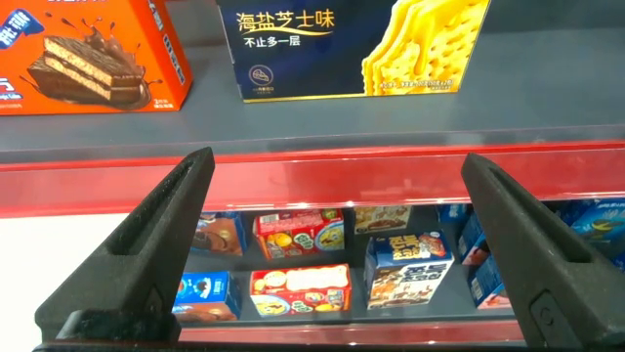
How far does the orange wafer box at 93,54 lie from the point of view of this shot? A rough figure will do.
~248 mm.
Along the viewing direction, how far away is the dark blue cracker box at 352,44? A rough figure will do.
~256 mm.
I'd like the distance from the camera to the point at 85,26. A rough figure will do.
~231 mm.
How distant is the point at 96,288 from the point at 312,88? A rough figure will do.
~248 mm.
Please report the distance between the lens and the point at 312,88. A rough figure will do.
~287 mm.
